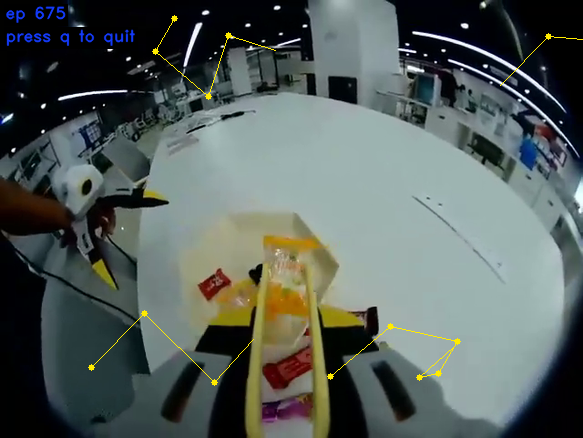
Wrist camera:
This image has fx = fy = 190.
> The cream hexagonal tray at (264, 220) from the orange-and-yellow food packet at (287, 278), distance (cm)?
17.1 cm
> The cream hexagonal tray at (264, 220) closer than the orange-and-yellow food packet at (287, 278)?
no
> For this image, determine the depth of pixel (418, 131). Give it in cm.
66.3 cm
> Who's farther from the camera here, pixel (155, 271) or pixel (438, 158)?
pixel (438, 158)
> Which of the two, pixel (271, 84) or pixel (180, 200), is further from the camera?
pixel (271, 84)
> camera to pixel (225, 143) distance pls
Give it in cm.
64.4 cm
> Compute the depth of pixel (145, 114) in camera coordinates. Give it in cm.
405.6 cm
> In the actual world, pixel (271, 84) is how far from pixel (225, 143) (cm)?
591.4 cm
